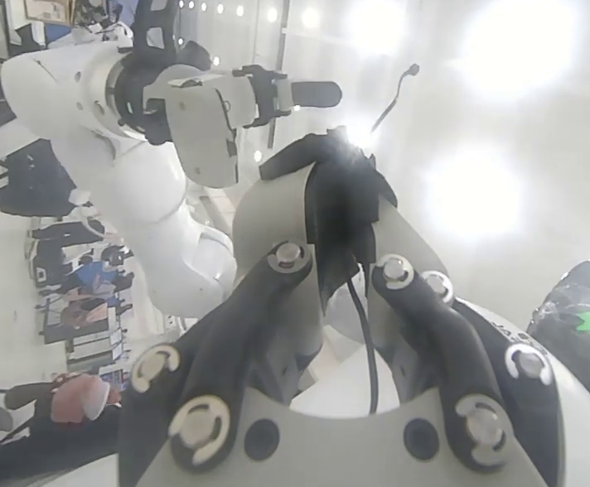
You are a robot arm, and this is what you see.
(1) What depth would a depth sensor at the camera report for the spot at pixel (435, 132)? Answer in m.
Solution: roughly 4.34 m
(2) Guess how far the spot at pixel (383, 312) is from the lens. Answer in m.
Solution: roughly 0.09 m
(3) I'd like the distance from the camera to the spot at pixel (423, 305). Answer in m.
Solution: roughly 0.08 m
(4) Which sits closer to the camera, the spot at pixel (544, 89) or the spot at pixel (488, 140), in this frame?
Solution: the spot at pixel (544, 89)
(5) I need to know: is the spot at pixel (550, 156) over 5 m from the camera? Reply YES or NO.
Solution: NO
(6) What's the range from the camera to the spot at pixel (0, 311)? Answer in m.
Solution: roughly 3.39 m
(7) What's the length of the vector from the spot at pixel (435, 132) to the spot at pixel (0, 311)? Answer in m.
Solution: roughly 4.55 m
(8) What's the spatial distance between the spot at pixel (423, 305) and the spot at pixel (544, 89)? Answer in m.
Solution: roughly 4.49 m
